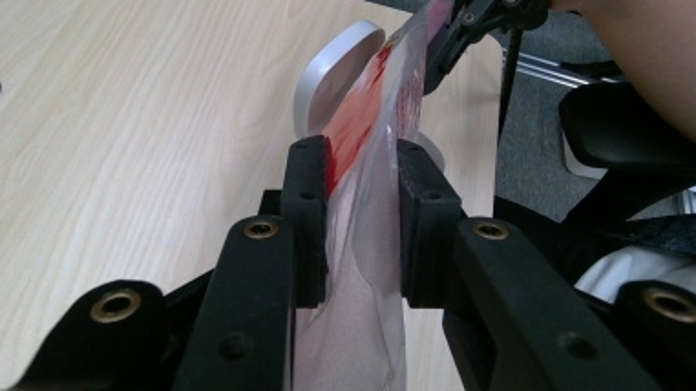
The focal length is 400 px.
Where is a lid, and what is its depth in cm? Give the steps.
Location: (335, 70)
Edge pixels: (294, 128), (367, 21)
Size in the image = √((367 - 294)² + (128 - 21)²) = 130 px
Real size ≈ 7.4 cm
Distance from the camera = focal length · real size / size in the image = 400 · 7.4 / 130 = 22.8 cm
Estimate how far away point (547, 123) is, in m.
1.203
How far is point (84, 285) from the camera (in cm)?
31.7
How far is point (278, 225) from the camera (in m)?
0.078
